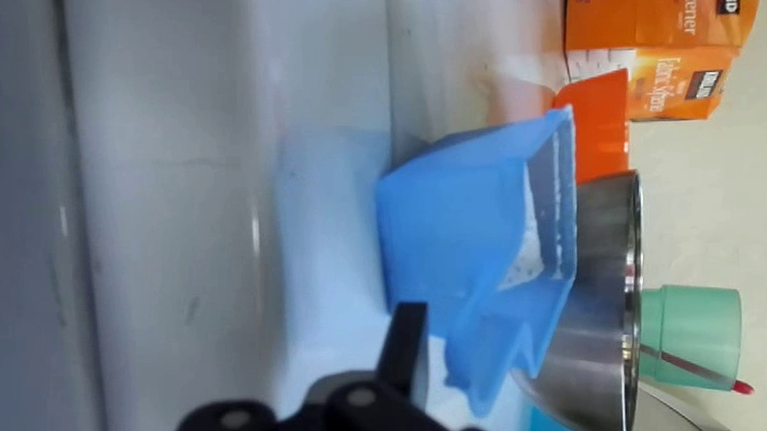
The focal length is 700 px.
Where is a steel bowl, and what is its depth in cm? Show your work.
Location: (584, 386)
Edges: (571, 428), (594, 179)
Size in the image = √((594 - 571)² + (428 - 179)²) = 250 px
Actual size ≈ 10.2 cm
Depth = focal length × actual size / size in the image = 700 × 10.2 / 250 = 28.6 cm
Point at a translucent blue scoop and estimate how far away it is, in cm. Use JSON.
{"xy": [477, 201], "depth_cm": 17.9}
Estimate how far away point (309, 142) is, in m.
0.15
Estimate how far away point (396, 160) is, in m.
0.20
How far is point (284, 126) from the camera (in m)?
0.14
